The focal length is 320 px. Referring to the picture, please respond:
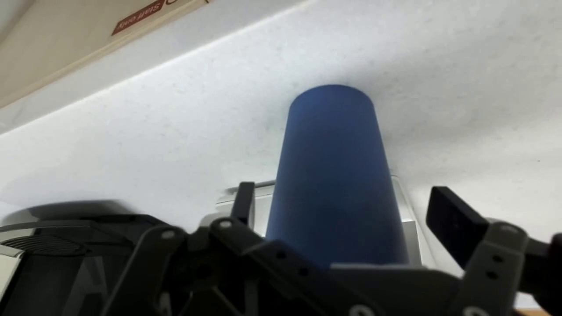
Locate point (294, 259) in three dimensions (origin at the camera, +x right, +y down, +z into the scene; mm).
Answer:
(3, 28, 91)

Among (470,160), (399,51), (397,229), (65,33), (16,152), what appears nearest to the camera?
(397,229)

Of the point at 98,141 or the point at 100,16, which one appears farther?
the point at 100,16

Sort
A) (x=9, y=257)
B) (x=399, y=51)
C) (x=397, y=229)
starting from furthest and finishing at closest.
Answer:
(x=9, y=257)
(x=399, y=51)
(x=397, y=229)

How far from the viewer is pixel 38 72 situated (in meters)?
0.38

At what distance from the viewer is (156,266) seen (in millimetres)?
93

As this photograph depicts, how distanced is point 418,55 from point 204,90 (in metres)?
0.13

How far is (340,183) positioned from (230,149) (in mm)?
140

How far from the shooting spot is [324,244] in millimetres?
138

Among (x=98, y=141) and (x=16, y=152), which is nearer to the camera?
(x=98, y=141)

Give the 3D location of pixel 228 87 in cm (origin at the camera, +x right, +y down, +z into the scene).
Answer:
(-3.5, -4.8, 21.1)

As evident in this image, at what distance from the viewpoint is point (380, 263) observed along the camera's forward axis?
0.13m

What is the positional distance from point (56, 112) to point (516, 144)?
0.35 meters

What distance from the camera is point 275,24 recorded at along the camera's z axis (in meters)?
0.17

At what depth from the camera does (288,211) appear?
6.17 inches

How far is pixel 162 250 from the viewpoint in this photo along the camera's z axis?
0.326ft

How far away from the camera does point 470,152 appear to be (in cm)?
25.3

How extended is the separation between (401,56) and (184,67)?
0.424 feet

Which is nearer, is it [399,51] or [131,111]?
[399,51]

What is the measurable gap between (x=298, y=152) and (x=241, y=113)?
73 mm

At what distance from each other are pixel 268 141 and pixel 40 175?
0.27 metres

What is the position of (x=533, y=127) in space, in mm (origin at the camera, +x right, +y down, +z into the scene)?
(175, -22, 224)

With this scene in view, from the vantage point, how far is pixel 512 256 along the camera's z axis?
0.307 feet
